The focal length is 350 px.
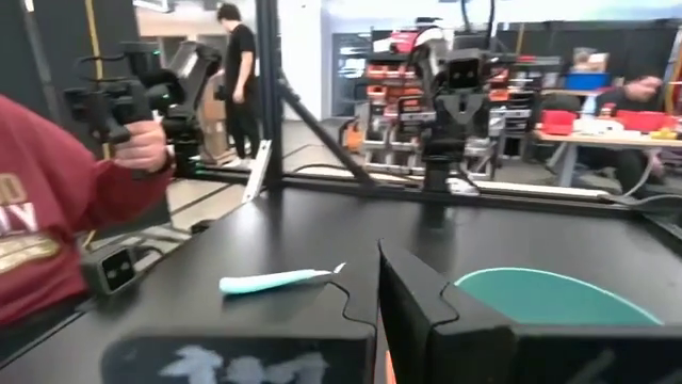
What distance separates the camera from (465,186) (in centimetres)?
73.5

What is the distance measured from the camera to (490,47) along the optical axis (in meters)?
0.506

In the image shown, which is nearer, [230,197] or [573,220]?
[573,220]

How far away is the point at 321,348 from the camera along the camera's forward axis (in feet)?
0.113

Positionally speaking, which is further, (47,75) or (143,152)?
(47,75)

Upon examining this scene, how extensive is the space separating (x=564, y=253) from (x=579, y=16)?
464.3 centimetres

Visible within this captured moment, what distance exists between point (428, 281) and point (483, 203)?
677 mm

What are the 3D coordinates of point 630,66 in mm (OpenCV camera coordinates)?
(3143, -1391, 3714)

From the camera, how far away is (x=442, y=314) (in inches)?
2.37

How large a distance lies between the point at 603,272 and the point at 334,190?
0.493m

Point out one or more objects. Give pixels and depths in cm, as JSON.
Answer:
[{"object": "red sleeve", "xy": [117, 194], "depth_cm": 57.4}]

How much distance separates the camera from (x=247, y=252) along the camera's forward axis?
0.498 metres

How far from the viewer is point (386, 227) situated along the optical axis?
58.7 cm

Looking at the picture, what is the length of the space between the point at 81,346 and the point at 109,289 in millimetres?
79

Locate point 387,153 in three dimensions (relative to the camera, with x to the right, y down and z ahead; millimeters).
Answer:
(314, -287, 2410)

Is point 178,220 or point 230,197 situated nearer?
point 178,220

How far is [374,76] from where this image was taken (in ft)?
7.593

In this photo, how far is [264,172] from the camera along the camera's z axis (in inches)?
29.65
